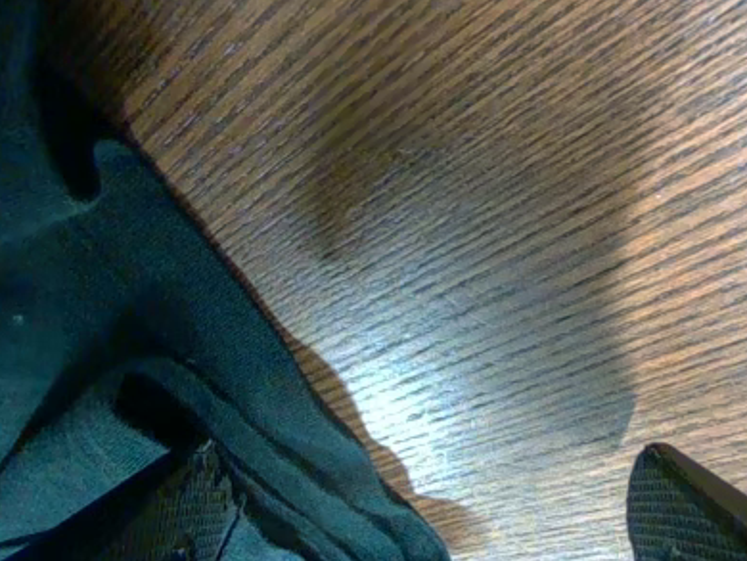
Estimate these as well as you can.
end-effector offset to the black cloth at [23, 278]: 0.07 meters to the left / 0.02 meters up / 0.03 meters forward.
